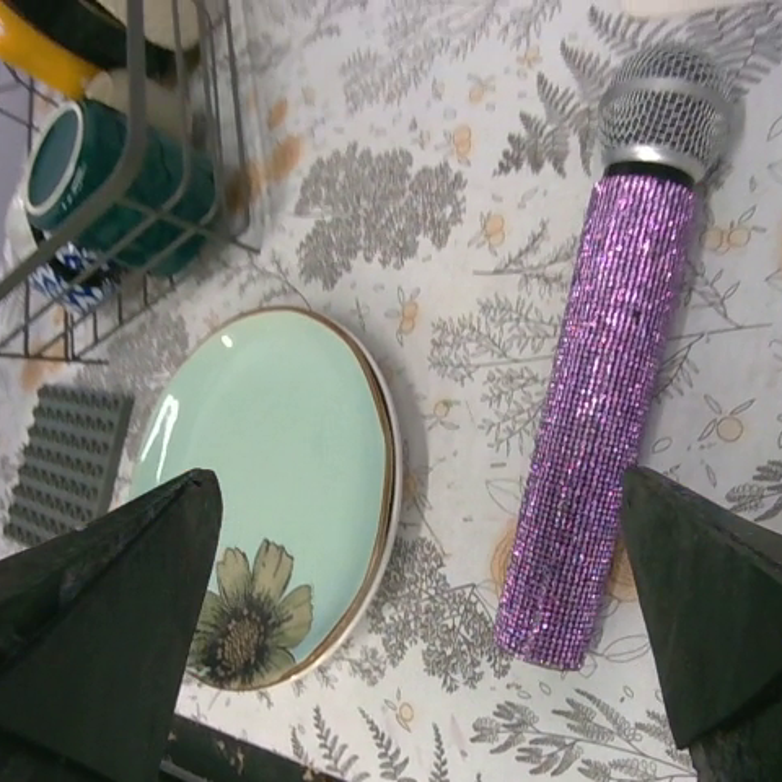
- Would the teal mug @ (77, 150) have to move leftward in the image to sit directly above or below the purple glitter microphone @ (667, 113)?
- No.
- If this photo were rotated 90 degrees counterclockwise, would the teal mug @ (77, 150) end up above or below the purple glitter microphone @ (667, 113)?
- Below.
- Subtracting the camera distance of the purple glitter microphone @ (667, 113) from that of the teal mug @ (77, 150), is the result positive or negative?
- Positive.
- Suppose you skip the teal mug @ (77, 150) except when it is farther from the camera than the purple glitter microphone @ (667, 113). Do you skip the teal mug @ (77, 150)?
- No.
